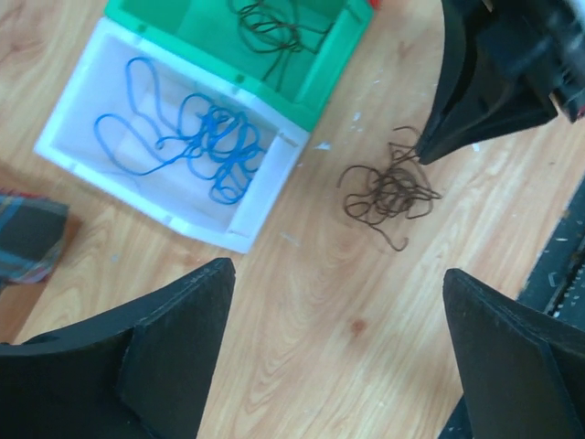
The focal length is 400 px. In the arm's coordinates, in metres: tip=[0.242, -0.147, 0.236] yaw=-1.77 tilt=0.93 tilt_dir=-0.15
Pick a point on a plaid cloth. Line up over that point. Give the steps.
Plaid cloth: pixel (5, 224)
Spot straight below the gripper: (357, 256)
Error right in the picture ≈ -0.268 m
Error up in the picture ≈ 0.021 m
Picture right, in the arm's axes = (cos(yaw), sin(yaw)) = (cos(-1.77), sin(-1.77)) = (-0.198, -0.980)
Picture up, in the arm's axes = (-sin(yaw), cos(yaw)) = (0.980, -0.198)
Move = error right · picture right + error up · picture up = -0.268 · (-0.198, -0.980) + 0.021 · (0.980, -0.198) = (0.074, 0.258) m
New position = tip + move = (0.242, -0.147) + (0.074, 0.258) = (0.316, 0.111) m
Length of the move = √(0.074² + 0.258²) = 0.268 m
Lined up before the move (within 0.02 m)? 0.268 ≥ 0.02, so no
